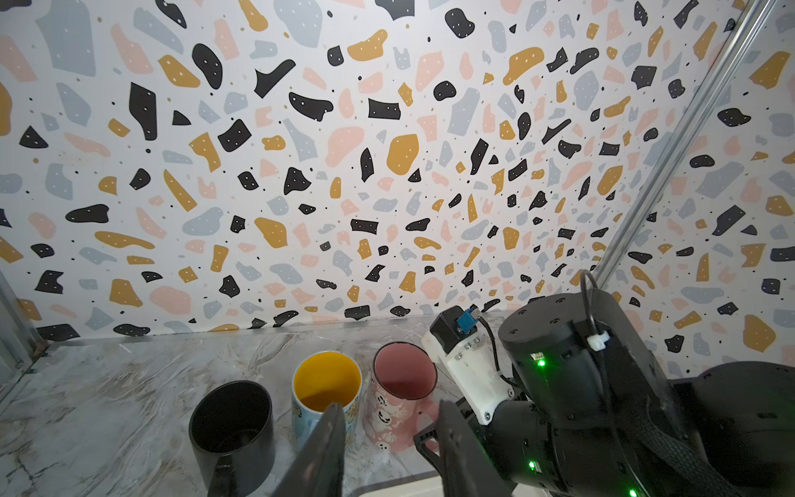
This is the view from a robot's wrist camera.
After an up-down flip of the picture, where would the black mug near (230,428) sit relative to the pink mug near (401,409): left or right?
left
To grab the pink mug near (401,409) from the side while staying clear of the black mug near (230,428), approach from its left or right side, camera's view?
right
